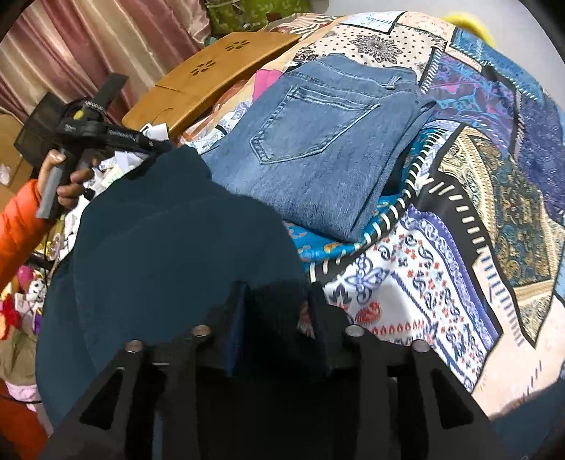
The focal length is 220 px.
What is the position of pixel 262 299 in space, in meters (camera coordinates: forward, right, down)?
(0.116, -0.011, 0.037)

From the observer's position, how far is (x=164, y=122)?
1.351ft

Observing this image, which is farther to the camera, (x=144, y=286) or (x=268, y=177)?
(x=268, y=177)

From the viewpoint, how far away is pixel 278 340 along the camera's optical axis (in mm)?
105

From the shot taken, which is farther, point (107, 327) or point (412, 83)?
point (412, 83)

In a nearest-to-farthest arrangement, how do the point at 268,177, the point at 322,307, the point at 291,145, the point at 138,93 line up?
the point at 322,307, the point at 268,177, the point at 291,145, the point at 138,93

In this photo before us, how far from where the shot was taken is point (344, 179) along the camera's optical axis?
139 millimetres

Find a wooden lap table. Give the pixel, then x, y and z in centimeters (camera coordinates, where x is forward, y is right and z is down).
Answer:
[209, 76], at (44.2, -17.8, -38.3)

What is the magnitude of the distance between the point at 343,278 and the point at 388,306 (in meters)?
0.035

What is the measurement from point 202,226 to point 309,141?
12.1 centimetres

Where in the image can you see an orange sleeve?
(13, 226)

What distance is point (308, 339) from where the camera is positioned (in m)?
0.105

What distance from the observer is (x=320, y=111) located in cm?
22.2

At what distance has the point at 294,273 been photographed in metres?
0.125

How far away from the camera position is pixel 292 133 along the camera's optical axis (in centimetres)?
21.5

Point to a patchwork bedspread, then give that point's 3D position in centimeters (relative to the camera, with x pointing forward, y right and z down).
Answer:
(462, 247), at (12.4, 13.2, 1.2)

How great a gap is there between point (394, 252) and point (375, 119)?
0.122 m

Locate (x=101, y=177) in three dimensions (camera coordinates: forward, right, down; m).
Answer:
(0.560, -0.611, -0.185)

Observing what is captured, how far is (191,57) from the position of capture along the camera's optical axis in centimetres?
54.1

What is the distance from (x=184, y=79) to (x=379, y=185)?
610 mm
